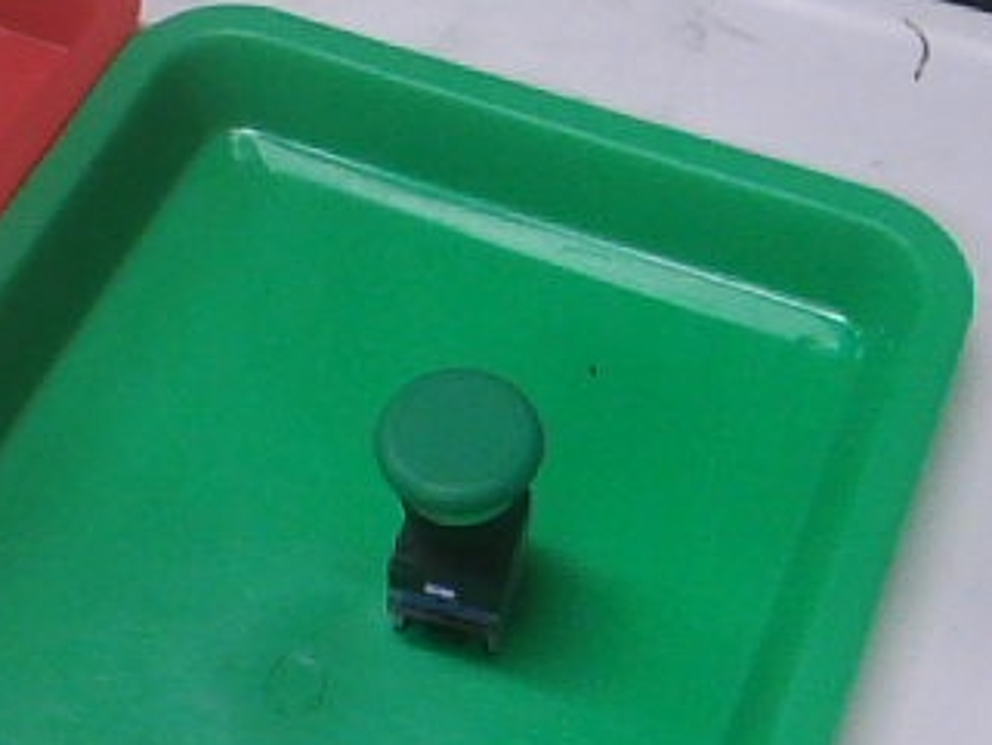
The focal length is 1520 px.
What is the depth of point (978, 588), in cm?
40.7
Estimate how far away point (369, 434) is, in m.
0.428
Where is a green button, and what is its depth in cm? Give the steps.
Position in the image: (458, 443)
Opposite edges: (403, 498), (515, 387)
Size in pixels = sqrt((515 - 403)^2 + (498 - 387)^2) = 158 px
Real size ≈ 3.7 cm
Distance = focal length * real size / size in pixels = 1520 * 3.7 / 158 = 35.6 cm
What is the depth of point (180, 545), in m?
0.409
